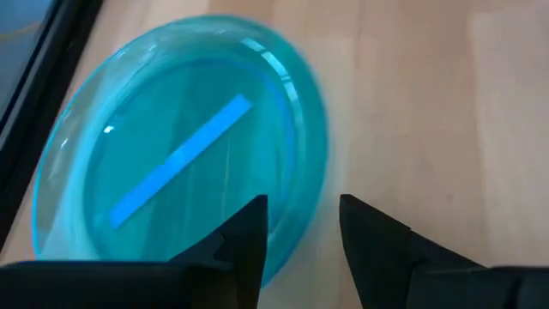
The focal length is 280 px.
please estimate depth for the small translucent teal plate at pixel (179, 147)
5.6 inches

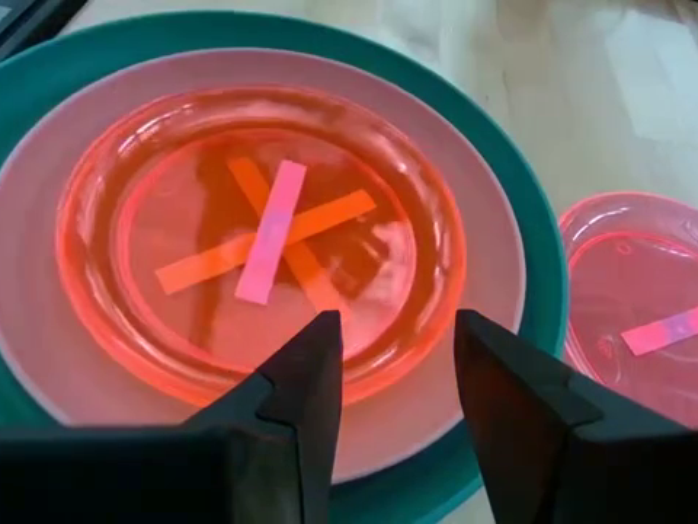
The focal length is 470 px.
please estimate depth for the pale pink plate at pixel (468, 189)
7.8 inches

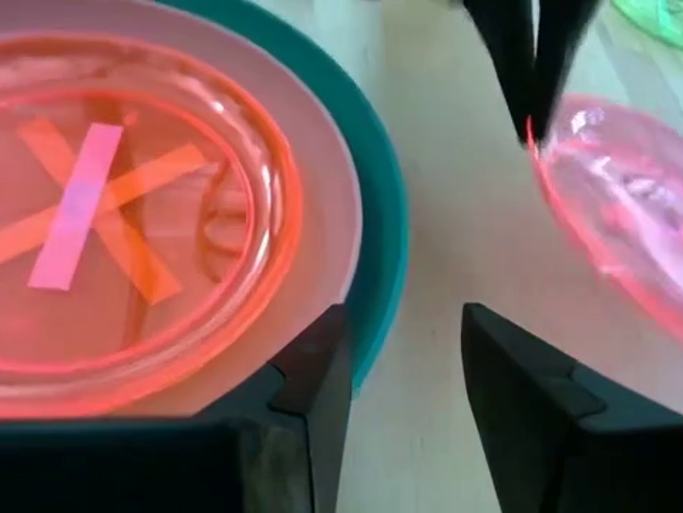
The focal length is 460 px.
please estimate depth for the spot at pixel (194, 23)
7.5 inches

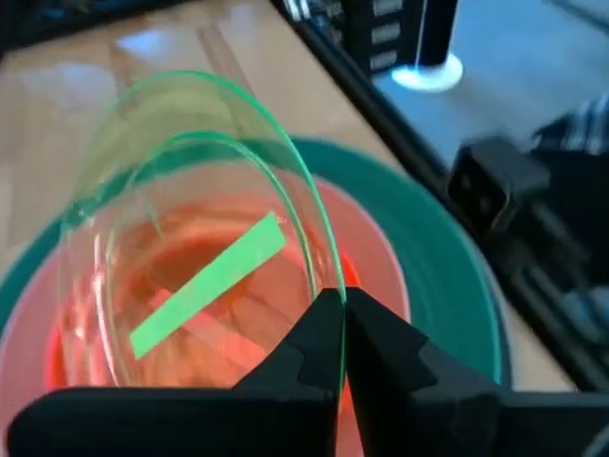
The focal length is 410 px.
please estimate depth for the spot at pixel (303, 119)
13.6 inches

